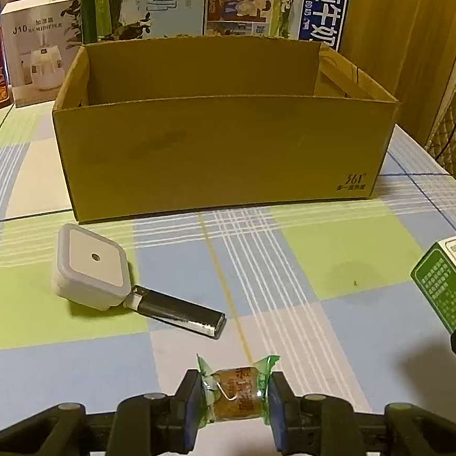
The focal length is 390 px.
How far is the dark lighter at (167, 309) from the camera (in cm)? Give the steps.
Actual size ≈ 8.1 cm
Edges: (129, 297), (223, 327)
Apparent size = √((223 - 129)² + (327 - 297)²) = 99 px
Depth = focal length · actual size / apparent size = 390 · 8.1 / 99 = 31.9 cm
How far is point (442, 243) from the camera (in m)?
0.189
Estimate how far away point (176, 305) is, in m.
0.308
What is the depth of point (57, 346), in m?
0.284
